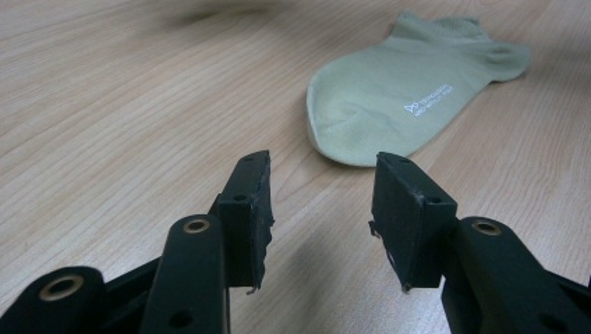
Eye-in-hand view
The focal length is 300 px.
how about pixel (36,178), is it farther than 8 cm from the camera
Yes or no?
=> Yes
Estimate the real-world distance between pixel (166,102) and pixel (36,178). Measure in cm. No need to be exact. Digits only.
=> 7
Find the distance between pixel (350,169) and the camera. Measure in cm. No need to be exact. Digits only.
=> 16
